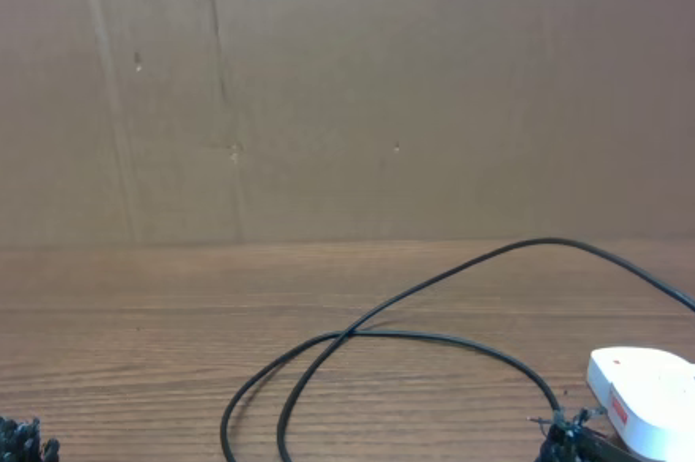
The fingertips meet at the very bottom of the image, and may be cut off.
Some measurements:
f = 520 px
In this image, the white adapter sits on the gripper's right.
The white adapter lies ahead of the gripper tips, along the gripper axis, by 5 inches.
